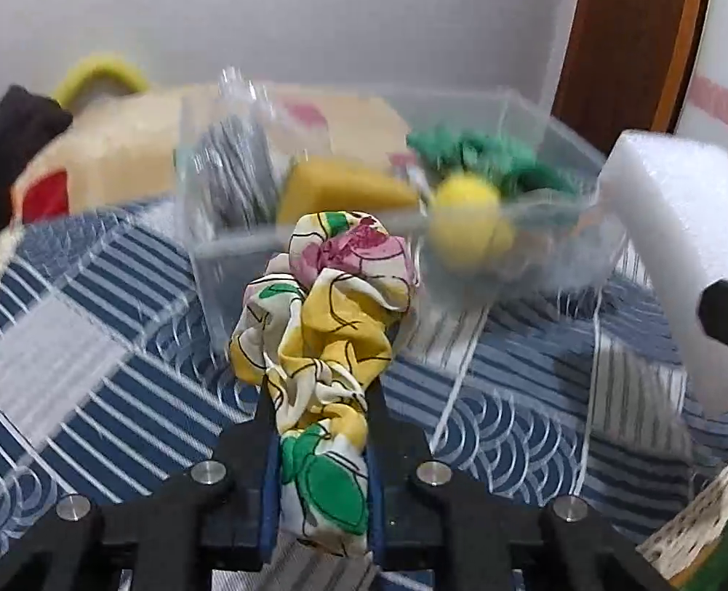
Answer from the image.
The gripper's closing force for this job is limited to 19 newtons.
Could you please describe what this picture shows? A black gripper holds a colorful patterned scrunchie above a blue patterned fabric, with a clear plastic bin of assorted items behind it.
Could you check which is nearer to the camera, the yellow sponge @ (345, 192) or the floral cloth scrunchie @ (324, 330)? floral cloth scrunchie
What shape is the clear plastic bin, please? Rectangular, with an open top
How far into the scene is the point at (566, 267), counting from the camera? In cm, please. 24.9
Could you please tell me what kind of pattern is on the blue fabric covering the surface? White stripes and curved, wave-like lines
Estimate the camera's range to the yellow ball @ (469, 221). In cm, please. 19.0
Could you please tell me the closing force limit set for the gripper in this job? The gripper's closing force is limited to 19 newtons.
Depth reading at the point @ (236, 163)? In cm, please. 20.4
